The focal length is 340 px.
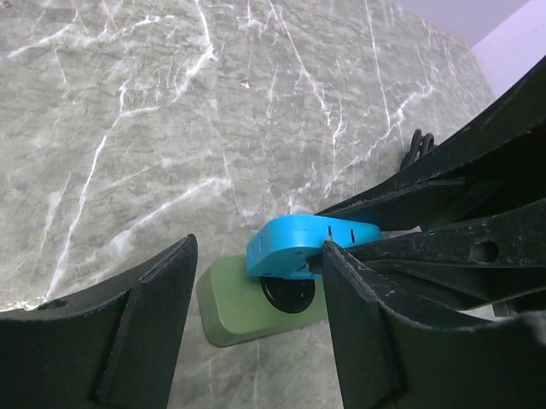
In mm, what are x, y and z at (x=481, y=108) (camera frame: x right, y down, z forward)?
(387, -181, 609)

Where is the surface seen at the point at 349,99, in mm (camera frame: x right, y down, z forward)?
(90, -125, 388)

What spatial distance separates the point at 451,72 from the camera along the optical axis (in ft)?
1.982

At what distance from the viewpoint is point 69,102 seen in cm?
21.6

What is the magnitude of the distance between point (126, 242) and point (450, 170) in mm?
175

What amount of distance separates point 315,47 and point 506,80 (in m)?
0.530

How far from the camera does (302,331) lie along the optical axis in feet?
0.771

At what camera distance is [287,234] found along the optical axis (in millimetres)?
150

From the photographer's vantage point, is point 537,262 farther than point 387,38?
No

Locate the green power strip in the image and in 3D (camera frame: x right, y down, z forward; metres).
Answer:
(243,311), at (-0.016, 0.058, 0.184)

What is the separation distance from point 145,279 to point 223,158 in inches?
6.91

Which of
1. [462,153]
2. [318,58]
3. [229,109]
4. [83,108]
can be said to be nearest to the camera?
[462,153]

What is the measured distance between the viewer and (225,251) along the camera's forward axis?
9.07 inches

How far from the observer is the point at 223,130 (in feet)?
0.893

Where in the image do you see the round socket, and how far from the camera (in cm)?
(289, 294), 19.8 cm

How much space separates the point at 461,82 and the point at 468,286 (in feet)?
1.978

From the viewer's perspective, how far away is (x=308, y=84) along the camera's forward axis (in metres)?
0.359

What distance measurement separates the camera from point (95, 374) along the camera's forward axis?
66 mm

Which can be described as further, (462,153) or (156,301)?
(462,153)
